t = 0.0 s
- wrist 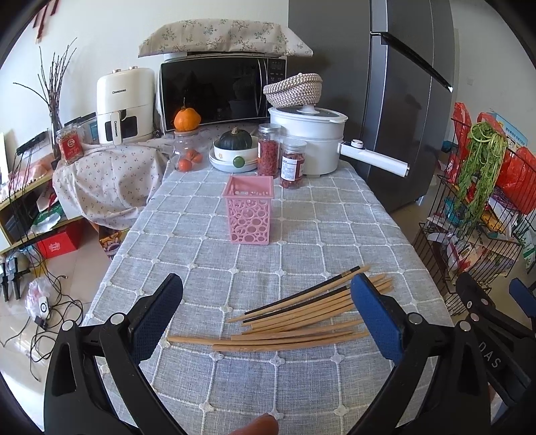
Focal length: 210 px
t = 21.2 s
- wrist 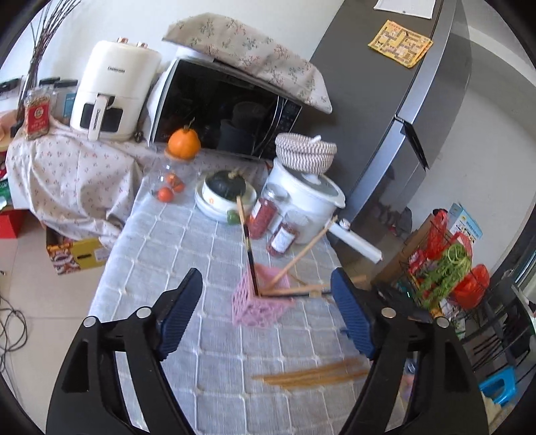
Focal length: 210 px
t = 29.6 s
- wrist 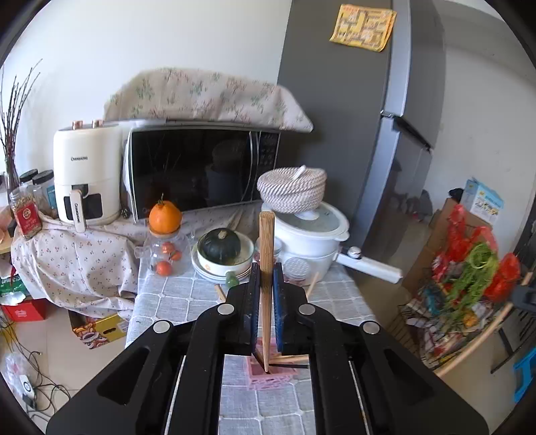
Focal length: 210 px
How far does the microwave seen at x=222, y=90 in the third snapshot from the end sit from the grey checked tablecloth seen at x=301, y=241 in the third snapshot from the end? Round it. Approx. 57 cm.
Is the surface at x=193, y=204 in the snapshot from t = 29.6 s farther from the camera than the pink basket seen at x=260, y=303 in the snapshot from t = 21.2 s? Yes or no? Yes.
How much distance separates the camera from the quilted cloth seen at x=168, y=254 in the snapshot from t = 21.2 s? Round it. Approx. 38 cm.
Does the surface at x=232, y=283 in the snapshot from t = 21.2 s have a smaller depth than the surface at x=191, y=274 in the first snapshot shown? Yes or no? No.
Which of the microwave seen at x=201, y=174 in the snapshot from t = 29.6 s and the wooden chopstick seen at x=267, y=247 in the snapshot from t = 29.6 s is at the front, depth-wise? The wooden chopstick.
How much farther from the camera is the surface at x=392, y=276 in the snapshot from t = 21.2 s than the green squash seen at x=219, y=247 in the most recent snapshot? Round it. 16 cm.
